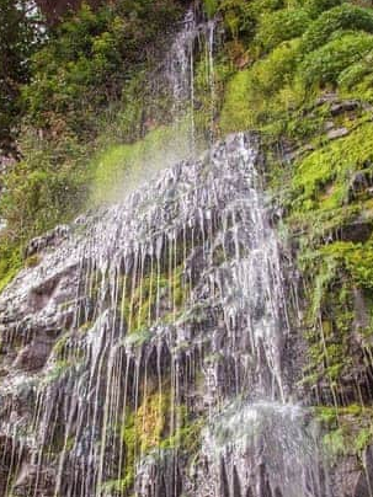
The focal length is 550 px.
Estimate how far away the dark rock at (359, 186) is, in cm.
564.5
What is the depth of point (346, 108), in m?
6.906
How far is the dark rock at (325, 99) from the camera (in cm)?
729.7
